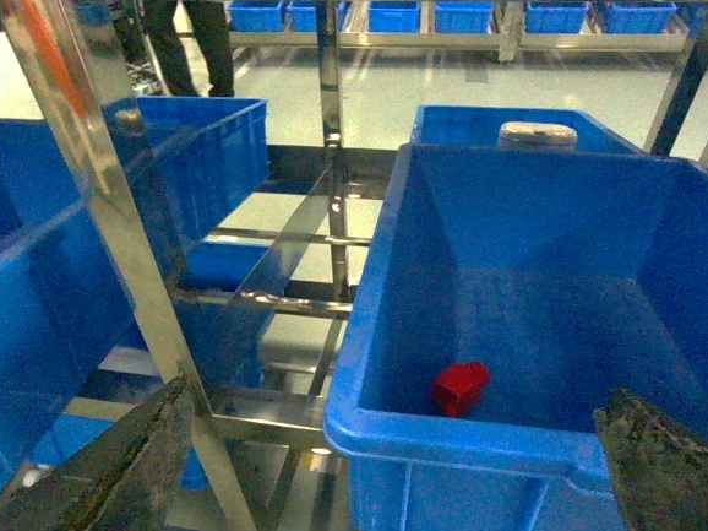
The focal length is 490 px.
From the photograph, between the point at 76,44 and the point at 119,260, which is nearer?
the point at 76,44

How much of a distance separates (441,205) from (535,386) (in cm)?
27.2

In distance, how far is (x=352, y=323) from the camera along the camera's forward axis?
1.004ft

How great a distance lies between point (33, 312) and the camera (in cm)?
41.6

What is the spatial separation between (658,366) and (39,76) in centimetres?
61.2

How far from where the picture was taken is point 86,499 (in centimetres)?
6.5

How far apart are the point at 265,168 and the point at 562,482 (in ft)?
3.174

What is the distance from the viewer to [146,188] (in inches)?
13.30

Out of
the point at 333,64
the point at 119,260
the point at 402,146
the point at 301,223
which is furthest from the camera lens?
the point at 333,64

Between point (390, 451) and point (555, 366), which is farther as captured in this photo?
point (555, 366)

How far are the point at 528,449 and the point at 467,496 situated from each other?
0.170ft

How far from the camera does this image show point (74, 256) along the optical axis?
457 mm

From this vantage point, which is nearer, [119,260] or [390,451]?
[390,451]

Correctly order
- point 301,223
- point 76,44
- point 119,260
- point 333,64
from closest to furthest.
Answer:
point 76,44, point 119,260, point 301,223, point 333,64

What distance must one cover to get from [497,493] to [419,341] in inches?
12.87

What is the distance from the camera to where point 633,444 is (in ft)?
0.286

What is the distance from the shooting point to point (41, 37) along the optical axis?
264mm

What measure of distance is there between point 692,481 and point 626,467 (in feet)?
0.051

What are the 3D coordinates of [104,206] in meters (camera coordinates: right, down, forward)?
(-0.168, -0.040, 0.331)

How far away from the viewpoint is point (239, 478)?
1.848 feet

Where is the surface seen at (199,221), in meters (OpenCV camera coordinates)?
(-0.248, -0.070, 0.785)

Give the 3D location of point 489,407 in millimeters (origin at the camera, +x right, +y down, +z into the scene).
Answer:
(134, 142, 484)

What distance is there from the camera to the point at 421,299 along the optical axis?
63.3 centimetres
